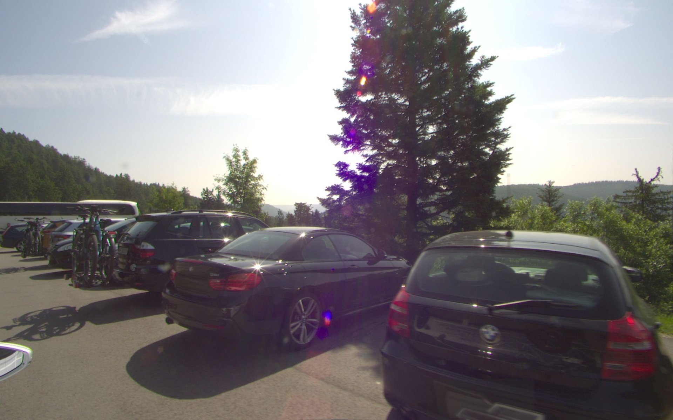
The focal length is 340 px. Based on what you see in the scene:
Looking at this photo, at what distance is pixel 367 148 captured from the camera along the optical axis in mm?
13333

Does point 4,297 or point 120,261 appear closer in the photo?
point 120,261

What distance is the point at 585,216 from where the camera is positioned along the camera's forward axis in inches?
643

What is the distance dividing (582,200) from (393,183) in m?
12.0

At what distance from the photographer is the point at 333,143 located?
13.5 m

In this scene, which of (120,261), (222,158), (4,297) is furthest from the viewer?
(222,158)

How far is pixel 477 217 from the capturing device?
10392 millimetres

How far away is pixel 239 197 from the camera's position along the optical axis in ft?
48.9

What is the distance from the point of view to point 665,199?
45138mm

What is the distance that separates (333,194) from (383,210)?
6.83ft

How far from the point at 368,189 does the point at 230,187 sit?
22.9 ft

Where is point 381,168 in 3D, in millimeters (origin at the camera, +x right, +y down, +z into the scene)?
(1577, -1624, 12046)

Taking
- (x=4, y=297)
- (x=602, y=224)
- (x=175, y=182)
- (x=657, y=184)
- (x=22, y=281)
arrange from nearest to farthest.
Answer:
(x=4, y=297)
(x=22, y=281)
(x=602, y=224)
(x=175, y=182)
(x=657, y=184)

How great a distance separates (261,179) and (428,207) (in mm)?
7033

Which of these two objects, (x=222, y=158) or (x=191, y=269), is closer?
(x=191, y=269)

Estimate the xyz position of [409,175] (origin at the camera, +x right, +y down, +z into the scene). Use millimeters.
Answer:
(2223, -1200, 10542)

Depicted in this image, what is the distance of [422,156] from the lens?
33.2 feet

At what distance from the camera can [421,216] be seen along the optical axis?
11.4 metres

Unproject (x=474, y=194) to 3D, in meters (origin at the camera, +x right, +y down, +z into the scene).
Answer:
(3.98, -0.60, 9.94)

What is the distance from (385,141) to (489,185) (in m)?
3.23

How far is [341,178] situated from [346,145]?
1217 mm

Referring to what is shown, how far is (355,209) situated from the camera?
13.7 m
